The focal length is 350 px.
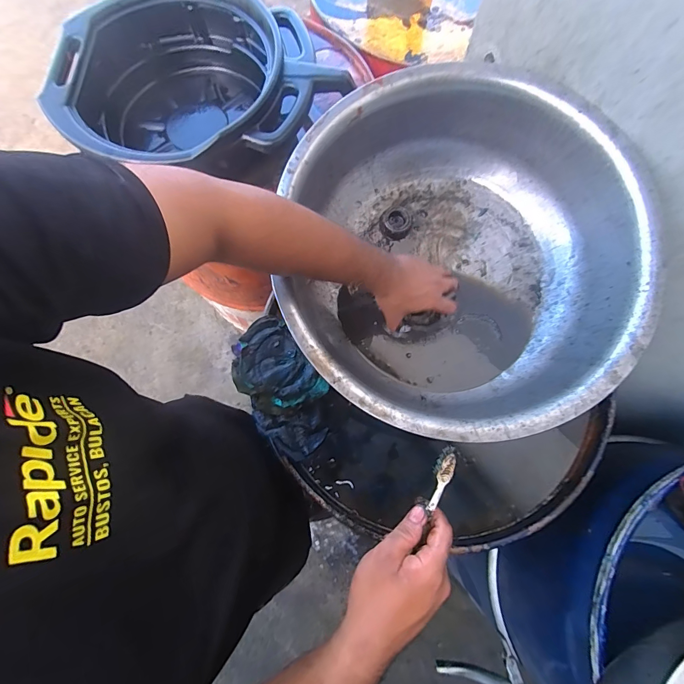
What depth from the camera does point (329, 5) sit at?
2.672 feet

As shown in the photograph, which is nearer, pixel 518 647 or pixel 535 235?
pixel 535 235

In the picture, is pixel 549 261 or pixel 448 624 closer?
pixel 549 261

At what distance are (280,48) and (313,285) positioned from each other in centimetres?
40.5

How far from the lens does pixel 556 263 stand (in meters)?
0.596

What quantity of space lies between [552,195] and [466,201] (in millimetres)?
134

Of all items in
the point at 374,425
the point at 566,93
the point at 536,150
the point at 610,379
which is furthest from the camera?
the point at 374,425

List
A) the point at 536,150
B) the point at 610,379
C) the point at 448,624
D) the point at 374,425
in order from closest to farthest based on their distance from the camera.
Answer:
the point at 610,379 < the point at 536,150 < the point at 374,425 < the point at 448,624

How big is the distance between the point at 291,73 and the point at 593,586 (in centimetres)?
88.7

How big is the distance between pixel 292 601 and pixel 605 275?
1.399 meters

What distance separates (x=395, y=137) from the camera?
0.575 meters

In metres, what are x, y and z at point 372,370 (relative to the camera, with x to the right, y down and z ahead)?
(0.048, 0.045, 0.556)

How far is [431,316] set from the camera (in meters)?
0.569

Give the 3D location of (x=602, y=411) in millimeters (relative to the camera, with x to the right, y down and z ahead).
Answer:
(414, 110, 559)

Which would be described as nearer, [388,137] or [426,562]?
[426,562]

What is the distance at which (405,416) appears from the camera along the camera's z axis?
16.82 inches

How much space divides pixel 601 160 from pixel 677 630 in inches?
23.78

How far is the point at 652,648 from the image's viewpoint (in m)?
0.397

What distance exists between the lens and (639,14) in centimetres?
40.6

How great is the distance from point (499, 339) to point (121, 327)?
4.935 ft

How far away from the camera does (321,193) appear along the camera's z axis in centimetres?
54.0

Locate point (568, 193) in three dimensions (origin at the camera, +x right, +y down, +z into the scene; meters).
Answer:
(0.365, -0.240, 0.568)

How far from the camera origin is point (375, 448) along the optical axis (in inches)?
27.33
